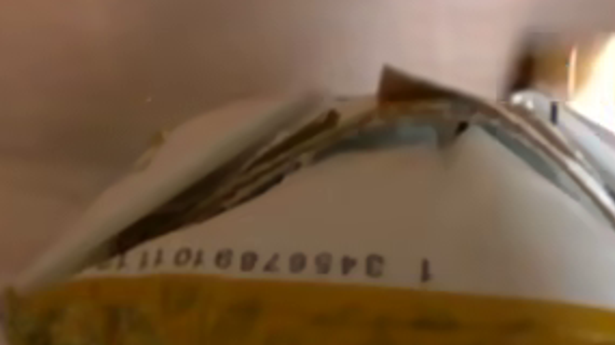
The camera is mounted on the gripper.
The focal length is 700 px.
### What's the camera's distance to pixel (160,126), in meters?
Roughly 0.339 m from the viewpoint.

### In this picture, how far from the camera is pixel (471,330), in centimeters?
Estimated at 5.4 cm.

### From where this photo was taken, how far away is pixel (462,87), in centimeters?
It's about 33.4 cm away.

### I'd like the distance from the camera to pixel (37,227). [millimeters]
347 mm, roughly.

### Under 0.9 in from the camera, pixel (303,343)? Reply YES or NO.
NO

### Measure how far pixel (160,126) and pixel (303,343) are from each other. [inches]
I get 11.6 in.

